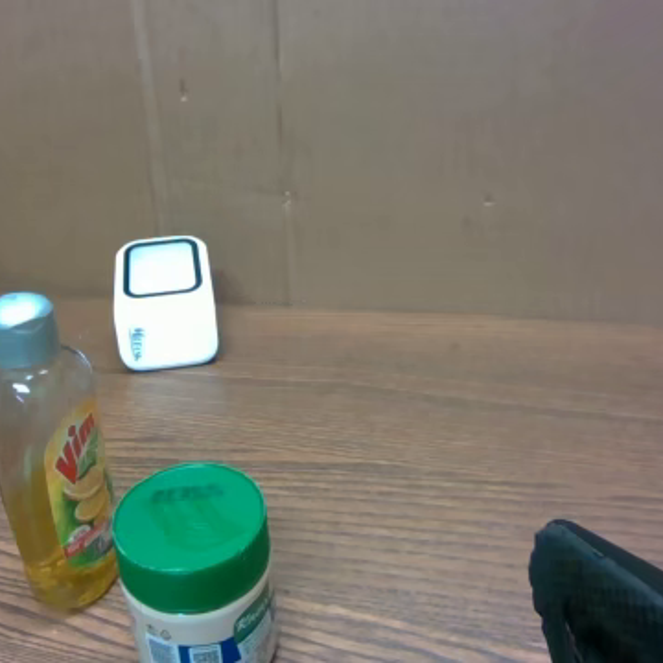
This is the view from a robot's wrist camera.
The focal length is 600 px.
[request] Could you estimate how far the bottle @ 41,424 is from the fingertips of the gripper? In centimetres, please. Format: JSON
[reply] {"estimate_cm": 20.0}
